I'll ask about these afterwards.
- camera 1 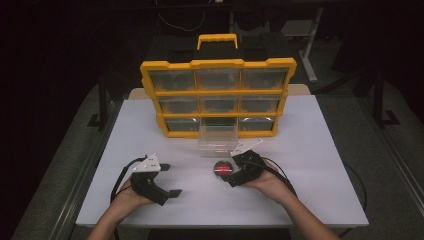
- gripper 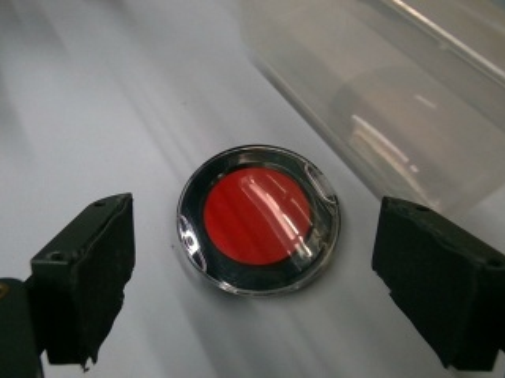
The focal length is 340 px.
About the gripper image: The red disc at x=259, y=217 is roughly 1.6 inches across.
